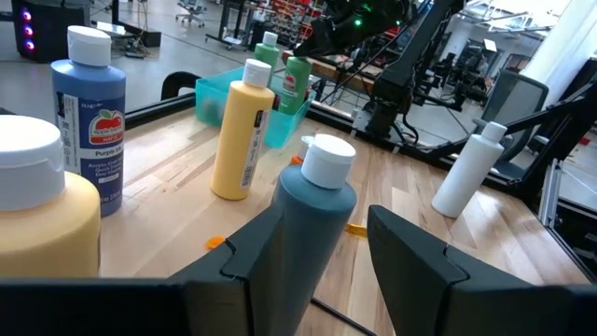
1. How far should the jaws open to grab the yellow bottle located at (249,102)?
Roughly 0.050 m
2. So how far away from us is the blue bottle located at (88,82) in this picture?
Roughly 0.238 m
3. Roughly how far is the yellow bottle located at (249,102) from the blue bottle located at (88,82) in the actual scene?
Roughly 0.146 m
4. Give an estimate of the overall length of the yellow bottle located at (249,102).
Roughly 0.173 m
